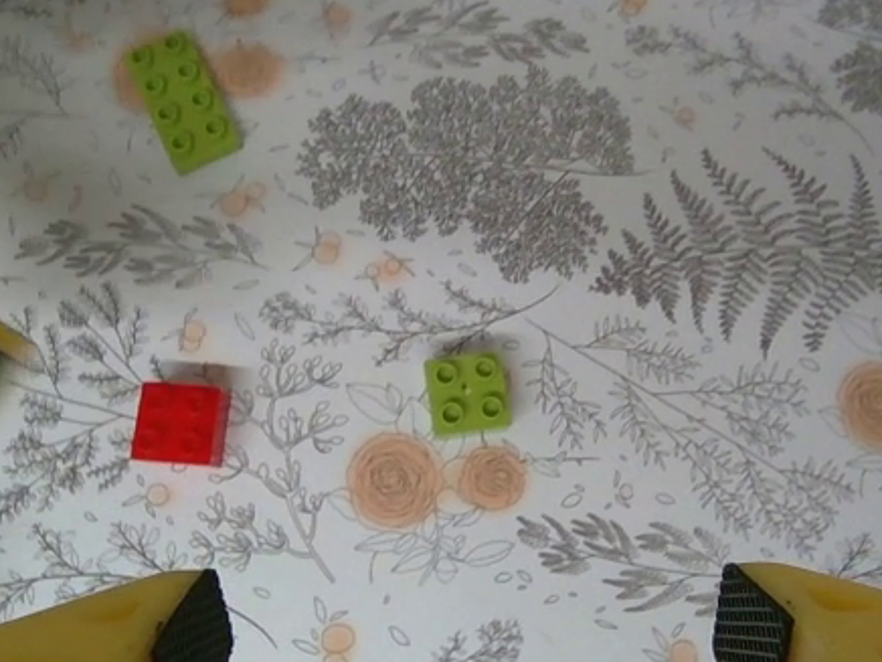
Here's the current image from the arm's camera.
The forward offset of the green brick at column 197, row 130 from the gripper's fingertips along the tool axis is 29 centimetres.
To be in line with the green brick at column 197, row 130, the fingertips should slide 12 centimetres left.
